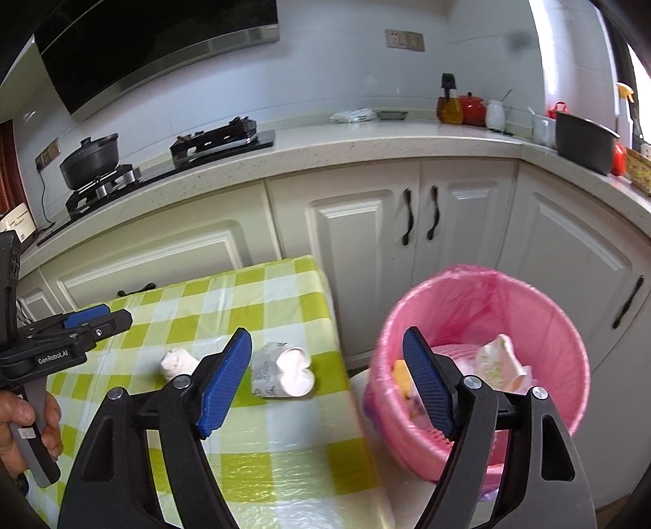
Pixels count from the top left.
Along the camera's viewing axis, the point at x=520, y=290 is 240 mm out.
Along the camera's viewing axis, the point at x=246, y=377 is 272 mm out.
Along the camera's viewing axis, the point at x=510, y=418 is 57 mm out.
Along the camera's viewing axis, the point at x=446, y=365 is 84 mm out.
